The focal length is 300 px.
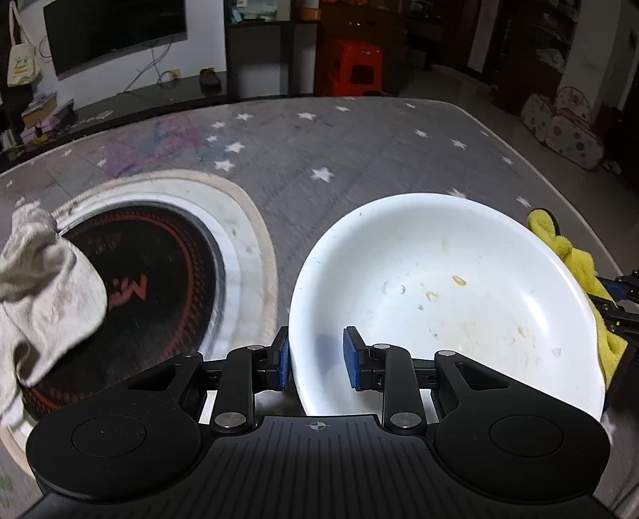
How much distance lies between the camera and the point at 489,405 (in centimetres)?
6.0

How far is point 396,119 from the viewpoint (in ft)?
1.35

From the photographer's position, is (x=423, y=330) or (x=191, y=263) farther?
(x=191, y=263)

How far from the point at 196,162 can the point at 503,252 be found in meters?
0.32

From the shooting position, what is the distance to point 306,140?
0.34 metres

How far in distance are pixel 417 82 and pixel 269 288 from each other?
3.44 metres

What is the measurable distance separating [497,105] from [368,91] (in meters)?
2.20

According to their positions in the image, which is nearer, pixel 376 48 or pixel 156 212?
pixel 156 212

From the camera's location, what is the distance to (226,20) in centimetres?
119.7

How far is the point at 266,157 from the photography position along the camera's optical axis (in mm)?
314

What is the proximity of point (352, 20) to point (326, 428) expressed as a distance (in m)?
2.40

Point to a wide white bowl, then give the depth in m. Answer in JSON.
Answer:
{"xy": [447, 296], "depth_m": 0.195}

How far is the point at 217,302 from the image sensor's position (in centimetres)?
20.0

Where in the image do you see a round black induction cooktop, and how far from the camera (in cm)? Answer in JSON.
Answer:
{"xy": [160, 280], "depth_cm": 20.7}

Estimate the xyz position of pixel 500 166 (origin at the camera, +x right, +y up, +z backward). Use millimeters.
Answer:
(264, 140, -359)

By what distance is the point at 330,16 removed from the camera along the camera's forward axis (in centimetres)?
156.8

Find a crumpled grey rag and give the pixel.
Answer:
[44, 292]

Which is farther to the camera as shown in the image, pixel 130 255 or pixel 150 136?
pixel 150 136

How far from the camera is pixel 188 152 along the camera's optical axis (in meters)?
0.32

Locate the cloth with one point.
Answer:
(575,256)

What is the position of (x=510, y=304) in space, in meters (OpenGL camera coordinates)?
(0.144, -0.032, -0.189)
